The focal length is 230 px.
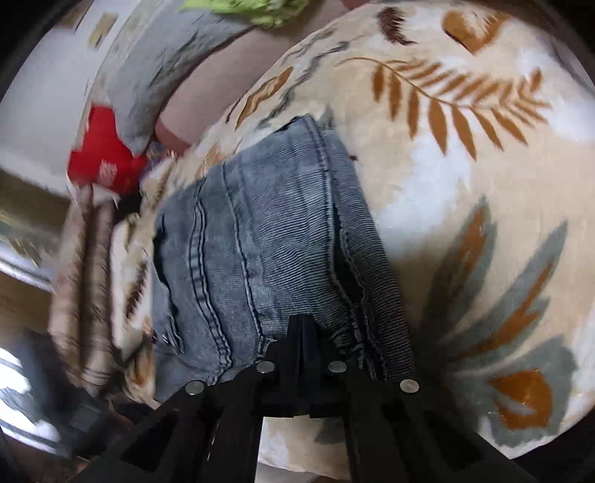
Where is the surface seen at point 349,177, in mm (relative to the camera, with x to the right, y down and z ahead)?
(28, -51, 130)

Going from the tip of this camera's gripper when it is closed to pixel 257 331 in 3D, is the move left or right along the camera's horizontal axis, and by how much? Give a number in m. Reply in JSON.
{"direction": "left", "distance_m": 0.030}

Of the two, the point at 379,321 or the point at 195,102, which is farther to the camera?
the point at 195,102

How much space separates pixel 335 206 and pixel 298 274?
0.138 feet

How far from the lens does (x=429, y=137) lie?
0.110 meters

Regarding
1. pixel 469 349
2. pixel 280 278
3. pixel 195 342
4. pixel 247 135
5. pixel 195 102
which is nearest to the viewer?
pixel 469 349

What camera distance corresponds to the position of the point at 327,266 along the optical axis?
11.7 cm

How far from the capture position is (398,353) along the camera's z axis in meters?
0.092

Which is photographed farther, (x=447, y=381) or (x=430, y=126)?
(x=430, y=126)

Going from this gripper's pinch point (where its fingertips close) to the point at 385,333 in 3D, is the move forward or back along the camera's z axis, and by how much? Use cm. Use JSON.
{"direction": "back", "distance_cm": 3.2}

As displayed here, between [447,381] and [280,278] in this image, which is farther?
[280,278]

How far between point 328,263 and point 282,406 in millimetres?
73

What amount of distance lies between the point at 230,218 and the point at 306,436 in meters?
0.160

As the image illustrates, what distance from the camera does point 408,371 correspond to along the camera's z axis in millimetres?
87

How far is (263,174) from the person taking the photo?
0.150 meters

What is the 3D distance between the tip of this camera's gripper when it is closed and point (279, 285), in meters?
0.027

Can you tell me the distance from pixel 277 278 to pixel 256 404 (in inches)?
3.13

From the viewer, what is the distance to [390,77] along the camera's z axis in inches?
5.23

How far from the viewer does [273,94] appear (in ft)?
0.973

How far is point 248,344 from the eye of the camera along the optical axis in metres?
0.143

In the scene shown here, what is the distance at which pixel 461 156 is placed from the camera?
0.310 ft

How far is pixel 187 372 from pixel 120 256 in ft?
2.116

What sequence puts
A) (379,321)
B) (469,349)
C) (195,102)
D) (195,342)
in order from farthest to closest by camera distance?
(195,102) → (195,342) → (379,321) → (469,349)

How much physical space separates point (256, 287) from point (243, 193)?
69mm

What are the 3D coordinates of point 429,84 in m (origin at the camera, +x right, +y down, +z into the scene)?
(0.099, -0.138, 0.116)

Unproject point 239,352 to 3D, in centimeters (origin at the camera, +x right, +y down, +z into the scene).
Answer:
(-4.3, 6.3, 14.6)

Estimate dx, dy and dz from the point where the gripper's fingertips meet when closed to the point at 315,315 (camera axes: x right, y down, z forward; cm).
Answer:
(0.6, -0.8, -1.3)
